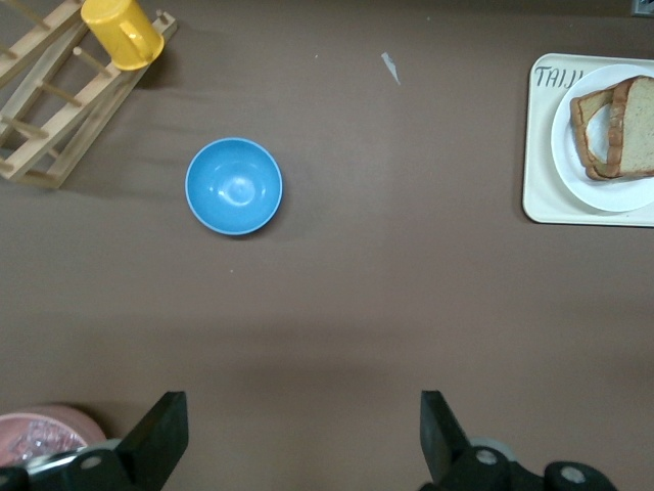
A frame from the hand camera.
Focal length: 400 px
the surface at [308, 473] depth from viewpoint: 63.0 centimetres
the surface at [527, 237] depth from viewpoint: 63.4 centimetres
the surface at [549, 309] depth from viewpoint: 64.1 centimetres
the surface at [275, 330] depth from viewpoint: 61.5 centimetres
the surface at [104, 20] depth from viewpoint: 46.2 centimetres
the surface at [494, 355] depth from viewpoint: 63.9 centimetres
